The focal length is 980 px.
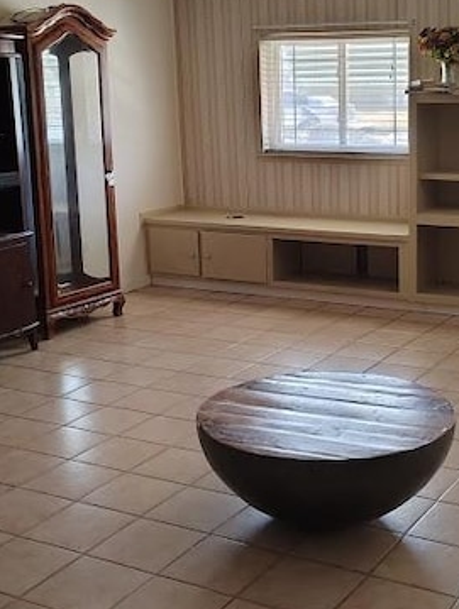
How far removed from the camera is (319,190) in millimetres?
7027

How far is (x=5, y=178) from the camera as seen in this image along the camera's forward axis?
551 cm

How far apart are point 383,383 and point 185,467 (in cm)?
88

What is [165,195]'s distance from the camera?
752 centimetres

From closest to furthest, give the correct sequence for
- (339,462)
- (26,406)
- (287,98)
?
(339,462) → (26,406) → (287,98)

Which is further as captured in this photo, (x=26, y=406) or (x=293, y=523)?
(x=26, y=406)

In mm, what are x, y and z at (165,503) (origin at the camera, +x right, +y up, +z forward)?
(-234, -737, 3700)

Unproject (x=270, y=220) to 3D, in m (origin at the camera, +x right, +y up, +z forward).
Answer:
(0.30, 0.60, 7.00)

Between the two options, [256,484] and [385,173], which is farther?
[385,173]

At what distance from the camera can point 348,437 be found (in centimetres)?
322

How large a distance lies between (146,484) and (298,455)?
3.28 feet

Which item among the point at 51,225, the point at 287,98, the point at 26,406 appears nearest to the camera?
the point at 26,406

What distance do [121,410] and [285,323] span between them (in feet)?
5.68

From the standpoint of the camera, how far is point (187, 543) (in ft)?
11.1

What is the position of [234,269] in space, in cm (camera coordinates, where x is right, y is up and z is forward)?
(4, 25, 696)

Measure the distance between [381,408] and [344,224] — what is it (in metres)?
3.36

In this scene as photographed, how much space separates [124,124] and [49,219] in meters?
1.44

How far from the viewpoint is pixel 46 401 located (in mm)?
4895

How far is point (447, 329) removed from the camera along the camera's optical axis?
5.88 metres

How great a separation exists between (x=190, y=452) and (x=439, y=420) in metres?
1.24

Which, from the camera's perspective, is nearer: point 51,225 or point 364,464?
point 364,464

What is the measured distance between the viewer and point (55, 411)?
4741mm

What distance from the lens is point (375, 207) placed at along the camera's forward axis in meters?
6.81
